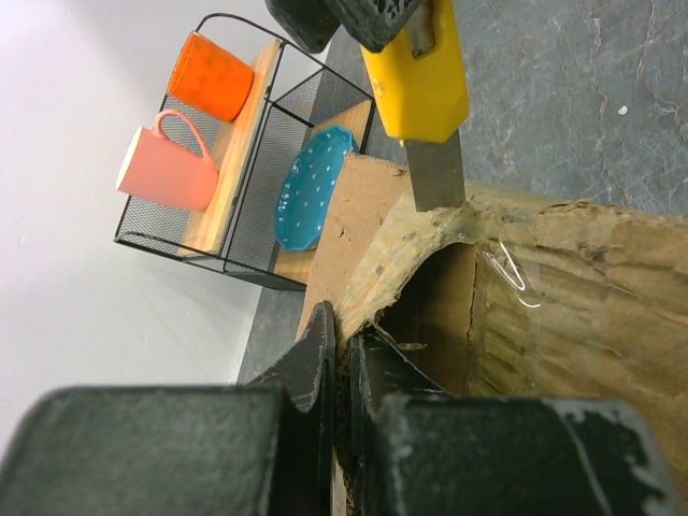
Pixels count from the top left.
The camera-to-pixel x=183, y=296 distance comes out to 688 millimetres.
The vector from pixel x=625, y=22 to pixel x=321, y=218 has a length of 393 millimetres.
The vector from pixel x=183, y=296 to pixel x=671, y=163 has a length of 650 millimetres.
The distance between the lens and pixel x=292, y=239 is 633 millimetres.
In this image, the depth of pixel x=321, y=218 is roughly 596 millimetres.
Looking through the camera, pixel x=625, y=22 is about 348 millimetres away.
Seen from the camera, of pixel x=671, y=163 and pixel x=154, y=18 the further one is pixel x=154, y=18.
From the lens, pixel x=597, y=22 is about 368 millimetres away.
